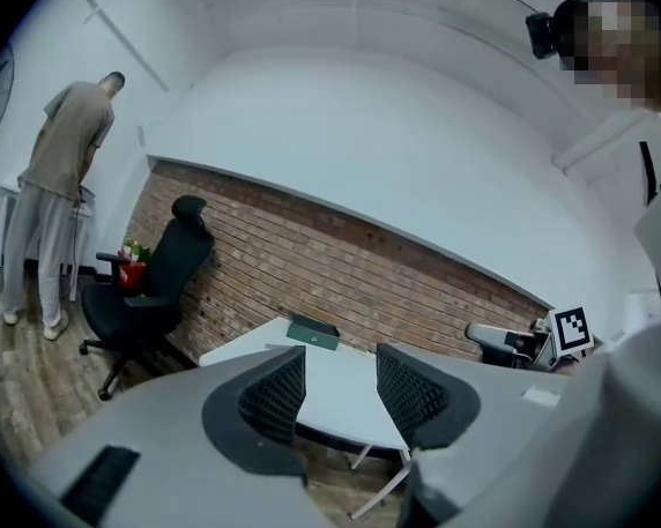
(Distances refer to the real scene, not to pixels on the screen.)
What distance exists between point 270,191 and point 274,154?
0.809 ft

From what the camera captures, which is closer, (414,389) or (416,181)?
(414,389)

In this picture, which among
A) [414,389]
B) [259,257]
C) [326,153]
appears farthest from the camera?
[259,257]

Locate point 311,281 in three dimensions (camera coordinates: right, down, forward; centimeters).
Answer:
(-11.2, 10.2, 102.3)

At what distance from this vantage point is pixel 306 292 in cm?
101.9

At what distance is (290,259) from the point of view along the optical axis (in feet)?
3.443

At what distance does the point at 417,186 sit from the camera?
32.43 inches

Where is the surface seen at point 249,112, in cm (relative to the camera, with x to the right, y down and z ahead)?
(-66.0, -116.7, 103.4)

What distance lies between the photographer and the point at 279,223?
1.081 m

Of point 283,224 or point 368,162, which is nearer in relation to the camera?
point 368,162

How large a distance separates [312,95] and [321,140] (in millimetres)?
476

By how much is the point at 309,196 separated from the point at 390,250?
0.566 m

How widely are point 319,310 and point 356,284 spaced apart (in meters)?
0.260

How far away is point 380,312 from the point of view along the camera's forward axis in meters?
0.962

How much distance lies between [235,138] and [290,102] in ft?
1.598

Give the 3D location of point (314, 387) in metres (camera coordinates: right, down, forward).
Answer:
(-0.055, 0.402, 0.507)

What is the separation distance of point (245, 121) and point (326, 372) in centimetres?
166.4

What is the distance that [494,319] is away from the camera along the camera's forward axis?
864 mm

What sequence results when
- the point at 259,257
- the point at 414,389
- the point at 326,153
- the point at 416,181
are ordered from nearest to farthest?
the point at 414,389
the point at 416,181
the point at 326,153
the point at 259,257

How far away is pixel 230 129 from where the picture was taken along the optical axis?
40.95 inches

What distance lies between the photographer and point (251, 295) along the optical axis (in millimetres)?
1054

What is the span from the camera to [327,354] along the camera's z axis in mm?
764
